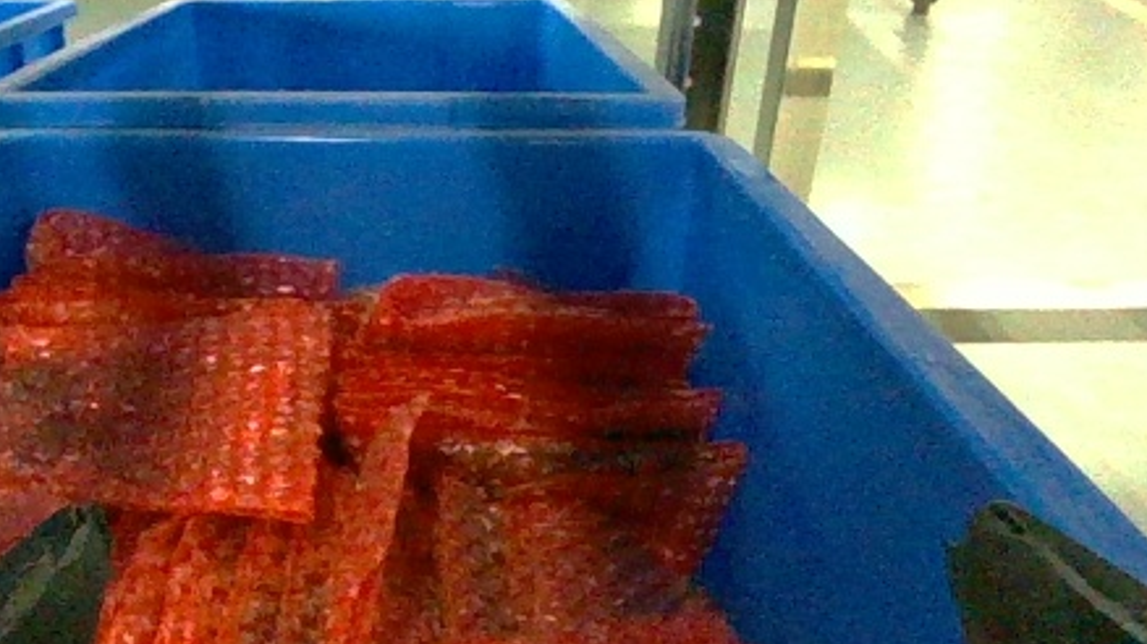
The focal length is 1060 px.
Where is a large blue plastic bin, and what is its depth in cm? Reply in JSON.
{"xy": [519, 64], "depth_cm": 94.1}
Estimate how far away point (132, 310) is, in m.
0.438
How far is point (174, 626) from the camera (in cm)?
29.0
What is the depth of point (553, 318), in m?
0.411
